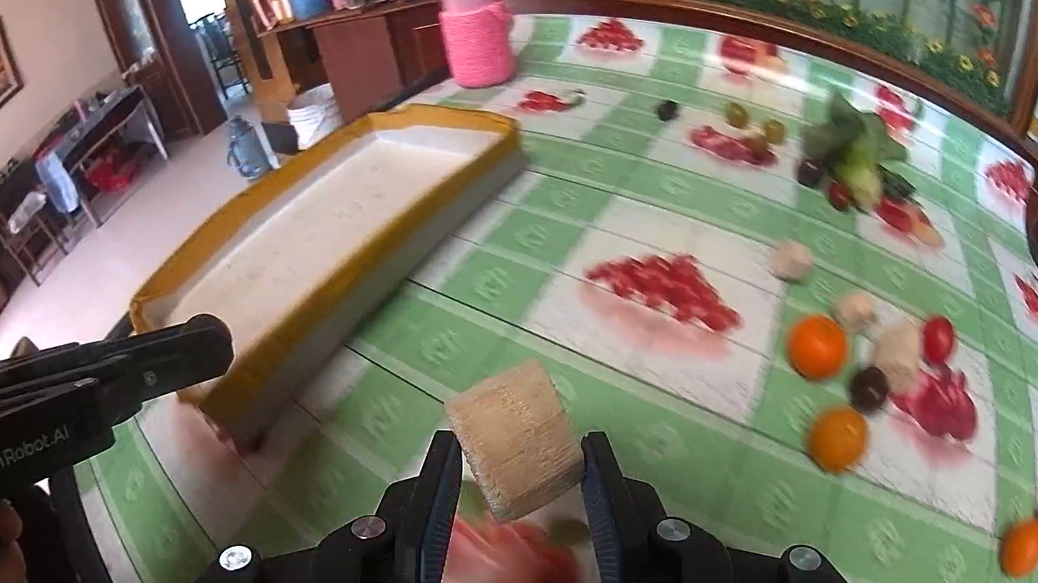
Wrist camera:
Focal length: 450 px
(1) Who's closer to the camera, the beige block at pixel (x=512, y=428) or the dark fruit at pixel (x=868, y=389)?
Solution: the beige block
